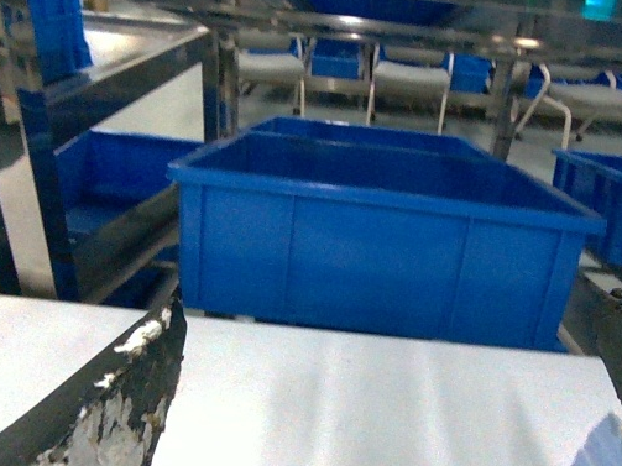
Moving straight along its axis, the tool tip reaches the level of the bag at 612,465 after 5.6 centimeters.
To center on the bag at 612,465, the arm must translate right.
